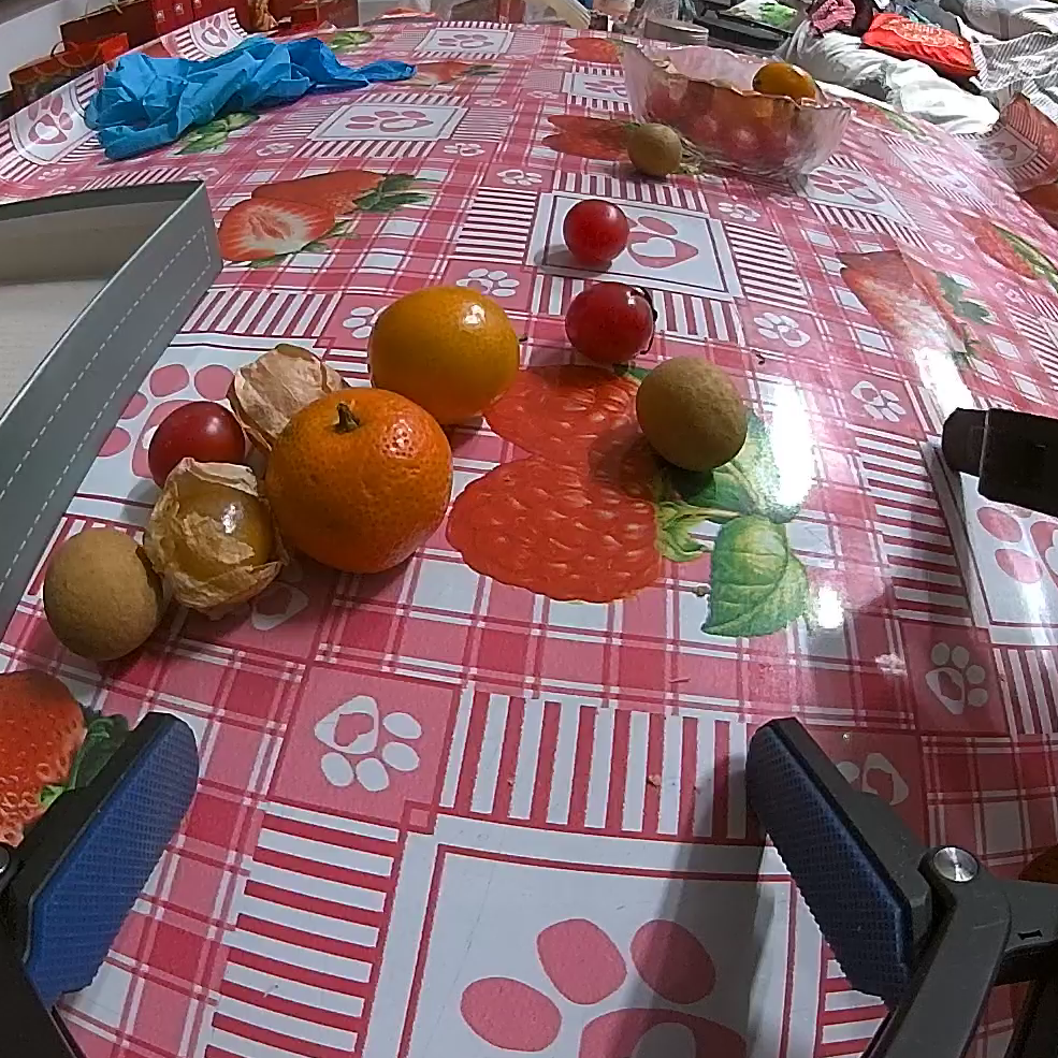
From the viewpoint of someone facing the lens, which side is the mandarin seen at (359, 473) on when compared to the brown fruit seen at (693, 415), right or left?
right

Suppose a straight sweep across the picture passes the brown fruit seen at (693, 415) and then the mandarin seen at (359, 473). Does it end on the left or right side?
left

